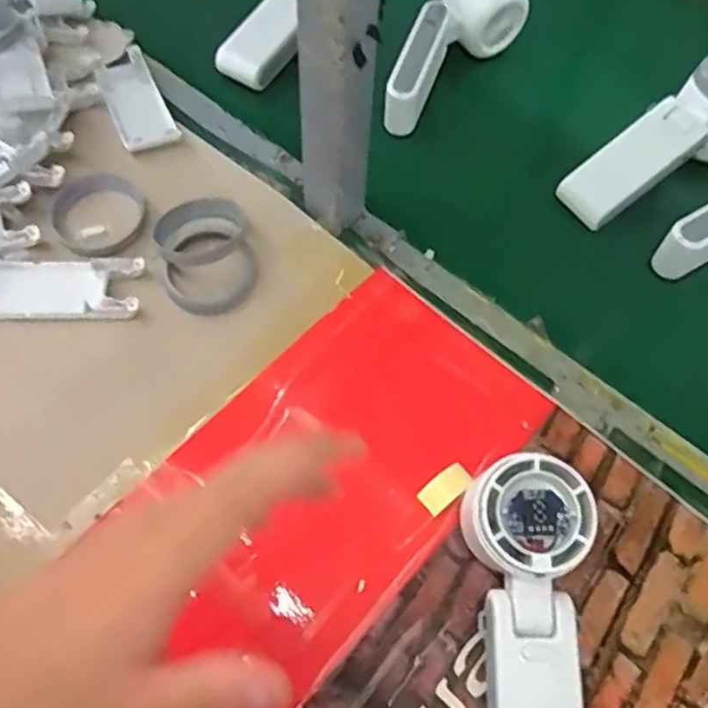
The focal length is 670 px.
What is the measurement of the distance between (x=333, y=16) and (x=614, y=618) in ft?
1.083

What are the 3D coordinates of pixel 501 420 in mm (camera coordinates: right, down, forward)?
(87, 39, 397)

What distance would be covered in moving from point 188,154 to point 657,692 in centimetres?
43.2

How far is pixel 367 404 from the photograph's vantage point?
39.6cm

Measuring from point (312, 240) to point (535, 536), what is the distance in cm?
22.8

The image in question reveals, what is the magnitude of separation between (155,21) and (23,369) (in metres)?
0.437

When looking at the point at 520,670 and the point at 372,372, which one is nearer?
the point at 520,670

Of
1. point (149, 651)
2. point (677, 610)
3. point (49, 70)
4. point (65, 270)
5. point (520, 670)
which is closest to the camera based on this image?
point (149, 651)

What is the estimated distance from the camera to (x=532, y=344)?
43.0cm

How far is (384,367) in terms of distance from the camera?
1.334 ft

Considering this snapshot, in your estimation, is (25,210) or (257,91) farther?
(257,91)

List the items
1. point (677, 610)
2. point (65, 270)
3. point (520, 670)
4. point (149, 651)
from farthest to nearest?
1. point (65, 270)
2. point (677, 610)
3. point (520, 670)
4. point (149, 651)

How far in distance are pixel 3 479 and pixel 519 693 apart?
0.980ft

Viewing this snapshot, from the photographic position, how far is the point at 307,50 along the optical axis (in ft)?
1.125

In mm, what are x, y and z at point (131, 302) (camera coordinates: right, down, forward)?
(-134, -31, 405)

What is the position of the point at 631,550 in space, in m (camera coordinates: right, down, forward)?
(0.150, 0.106, 0.364)

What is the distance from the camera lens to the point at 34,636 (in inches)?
8.22

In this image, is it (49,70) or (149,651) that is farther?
(49,70)

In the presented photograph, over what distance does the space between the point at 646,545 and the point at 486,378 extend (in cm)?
12.6

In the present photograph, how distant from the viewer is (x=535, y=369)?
418 mm

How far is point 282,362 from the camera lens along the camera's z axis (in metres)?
0.404

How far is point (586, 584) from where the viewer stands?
0.356 metres

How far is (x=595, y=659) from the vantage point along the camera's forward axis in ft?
1.116
